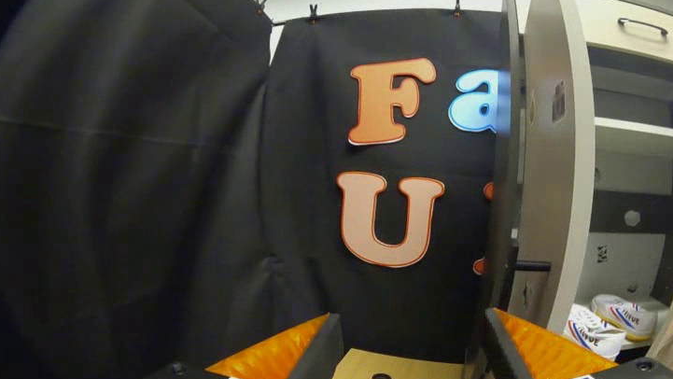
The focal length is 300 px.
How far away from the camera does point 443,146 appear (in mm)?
738

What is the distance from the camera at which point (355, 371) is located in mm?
726

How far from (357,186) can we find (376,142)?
0.149 m

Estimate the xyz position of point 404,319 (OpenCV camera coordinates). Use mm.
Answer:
(178, 436, 784)

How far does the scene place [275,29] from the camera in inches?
39.30

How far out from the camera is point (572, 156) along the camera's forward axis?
15.0cm

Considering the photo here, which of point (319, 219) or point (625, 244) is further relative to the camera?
point (319, 219)

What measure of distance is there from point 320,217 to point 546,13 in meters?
0.791

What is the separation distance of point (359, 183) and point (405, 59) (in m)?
0.452

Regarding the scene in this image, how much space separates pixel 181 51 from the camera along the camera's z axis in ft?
1.990

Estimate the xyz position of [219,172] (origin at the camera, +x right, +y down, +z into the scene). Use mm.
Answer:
(-322, -49, 773)

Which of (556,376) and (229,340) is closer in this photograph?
(556,376)

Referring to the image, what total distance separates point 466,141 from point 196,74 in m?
0.746

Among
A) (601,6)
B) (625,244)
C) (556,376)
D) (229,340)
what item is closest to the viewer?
(556,376)

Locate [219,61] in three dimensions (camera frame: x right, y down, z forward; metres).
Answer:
(-0.357, -0.399, 0.738)

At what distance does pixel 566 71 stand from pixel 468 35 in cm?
77.5

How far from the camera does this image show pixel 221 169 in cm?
77.8

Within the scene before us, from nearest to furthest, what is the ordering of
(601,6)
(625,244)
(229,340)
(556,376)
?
(556,376)
(601,6)
(625,244)
(229,340)

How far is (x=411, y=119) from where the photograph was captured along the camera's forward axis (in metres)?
0.782

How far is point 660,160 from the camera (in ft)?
1.382

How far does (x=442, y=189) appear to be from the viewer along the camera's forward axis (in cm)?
73.6

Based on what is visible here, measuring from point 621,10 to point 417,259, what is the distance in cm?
83.8

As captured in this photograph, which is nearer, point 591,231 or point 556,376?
point 556,376
